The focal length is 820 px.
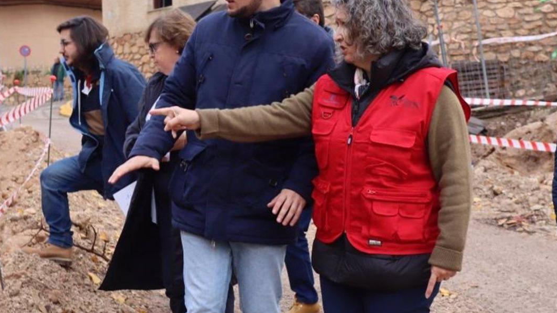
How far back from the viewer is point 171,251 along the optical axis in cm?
390

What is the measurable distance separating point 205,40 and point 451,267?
1.41 m

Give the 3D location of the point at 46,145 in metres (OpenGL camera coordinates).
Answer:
(-2.64, 0.12, -9.15)

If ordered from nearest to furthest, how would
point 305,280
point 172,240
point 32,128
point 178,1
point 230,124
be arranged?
1. point 230,124
2. point 172,240
3. point 305,280
4. point 32,128
5. point 178,1

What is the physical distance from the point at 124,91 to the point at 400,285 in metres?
2.59

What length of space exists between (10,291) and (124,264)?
122 centimetres

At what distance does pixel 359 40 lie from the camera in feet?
9.57

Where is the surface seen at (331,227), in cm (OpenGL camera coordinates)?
(19, -26, -297)

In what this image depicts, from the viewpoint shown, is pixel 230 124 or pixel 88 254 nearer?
pixel 230 124

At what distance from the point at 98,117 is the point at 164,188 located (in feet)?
5.02

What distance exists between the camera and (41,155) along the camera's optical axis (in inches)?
349

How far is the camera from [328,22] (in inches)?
729

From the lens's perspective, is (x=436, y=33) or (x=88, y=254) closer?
(x=88, y=254)

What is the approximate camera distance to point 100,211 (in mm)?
7559

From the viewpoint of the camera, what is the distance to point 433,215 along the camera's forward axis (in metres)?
2.89

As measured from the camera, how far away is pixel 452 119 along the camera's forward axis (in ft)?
9.29

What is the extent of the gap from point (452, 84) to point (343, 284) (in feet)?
2.67

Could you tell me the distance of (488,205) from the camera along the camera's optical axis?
9.88m

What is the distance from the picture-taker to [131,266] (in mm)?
3998

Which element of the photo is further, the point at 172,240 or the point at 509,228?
the point at 509,228

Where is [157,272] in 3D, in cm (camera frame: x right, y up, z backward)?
(-61, -58, -406)

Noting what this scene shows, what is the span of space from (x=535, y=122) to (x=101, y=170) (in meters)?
8.55

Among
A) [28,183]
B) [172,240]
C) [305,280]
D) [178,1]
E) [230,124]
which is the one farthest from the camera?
[178,1]
